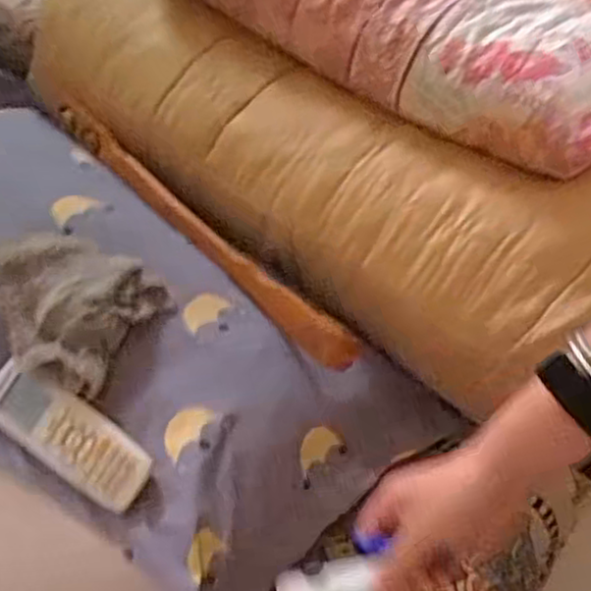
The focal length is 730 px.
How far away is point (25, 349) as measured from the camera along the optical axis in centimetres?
59.6

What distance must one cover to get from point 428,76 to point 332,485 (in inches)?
14.55

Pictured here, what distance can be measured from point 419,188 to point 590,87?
159mm

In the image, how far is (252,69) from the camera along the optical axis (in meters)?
0.72

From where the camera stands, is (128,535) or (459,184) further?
(459,184)

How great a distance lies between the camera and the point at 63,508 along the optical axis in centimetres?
53.3

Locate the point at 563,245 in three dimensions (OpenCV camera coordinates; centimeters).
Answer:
(22.5, -4.2, 62.2)

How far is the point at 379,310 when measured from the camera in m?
0.64

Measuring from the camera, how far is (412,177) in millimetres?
658

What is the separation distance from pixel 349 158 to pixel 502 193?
0.455ft

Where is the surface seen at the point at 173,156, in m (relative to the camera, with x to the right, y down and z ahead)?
(-0.124, -0.140, 0.742)

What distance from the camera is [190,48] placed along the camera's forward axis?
2.545 ft

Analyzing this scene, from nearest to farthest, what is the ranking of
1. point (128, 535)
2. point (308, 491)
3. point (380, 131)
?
point (128, 535), point (308, 491), point (380, 131)

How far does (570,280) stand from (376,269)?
0.526ft

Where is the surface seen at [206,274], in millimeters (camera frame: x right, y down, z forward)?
(-79, -19, 654)

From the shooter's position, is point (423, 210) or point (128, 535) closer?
point (128, 535)

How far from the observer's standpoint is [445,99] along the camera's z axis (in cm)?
65.1

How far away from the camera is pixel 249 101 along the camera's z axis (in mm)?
730

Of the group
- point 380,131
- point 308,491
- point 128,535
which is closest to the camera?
point 128,535

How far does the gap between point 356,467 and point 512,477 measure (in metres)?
0.21

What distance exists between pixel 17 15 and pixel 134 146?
344 millimetres

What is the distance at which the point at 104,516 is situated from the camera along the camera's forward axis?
0.53 metres

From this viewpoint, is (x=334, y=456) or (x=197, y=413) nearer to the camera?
(x=197, y=413)
